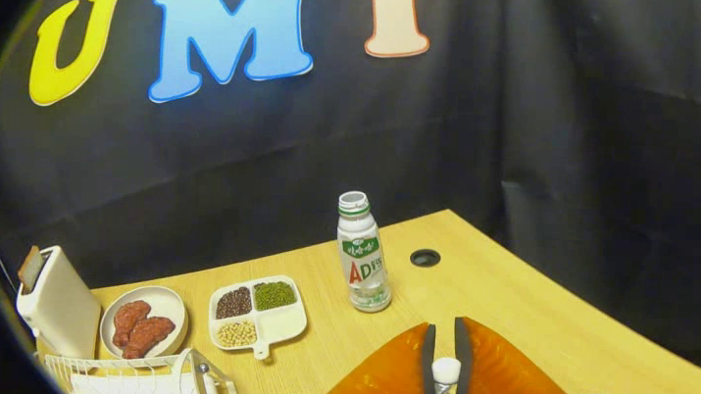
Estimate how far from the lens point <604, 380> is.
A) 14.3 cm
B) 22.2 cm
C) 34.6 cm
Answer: B
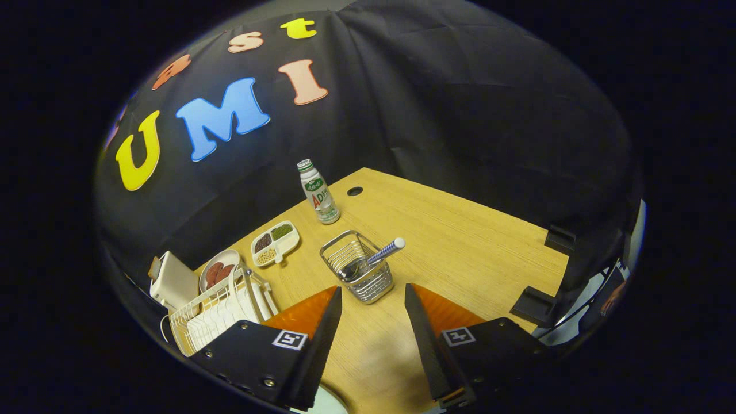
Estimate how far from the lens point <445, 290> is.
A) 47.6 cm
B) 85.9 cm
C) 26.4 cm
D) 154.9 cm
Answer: C
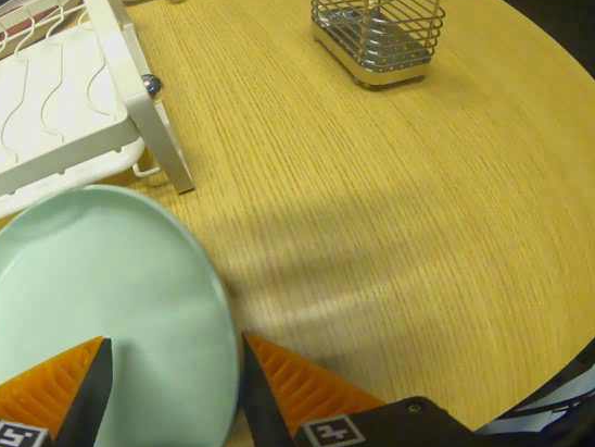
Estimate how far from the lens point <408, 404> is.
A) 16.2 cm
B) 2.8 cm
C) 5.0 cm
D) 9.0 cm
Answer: D
